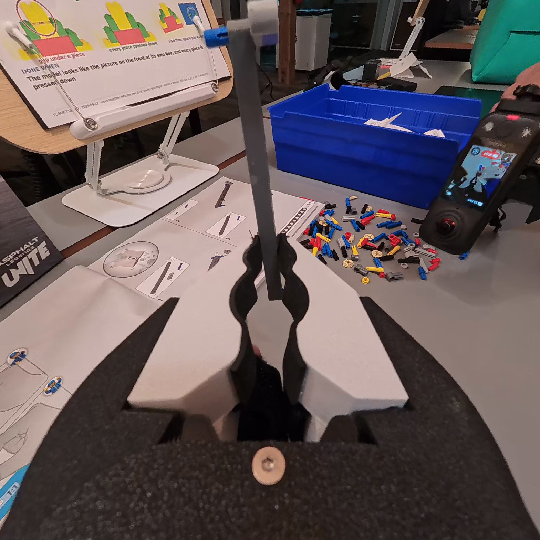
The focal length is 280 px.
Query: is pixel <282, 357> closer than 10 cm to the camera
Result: no
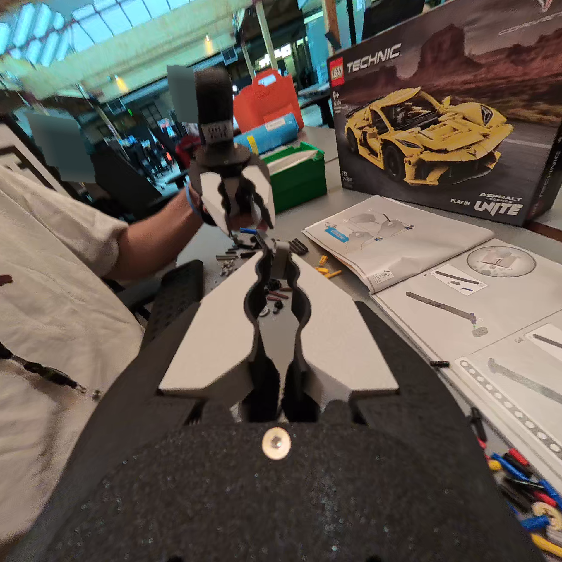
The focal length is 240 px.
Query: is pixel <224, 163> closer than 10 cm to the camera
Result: no
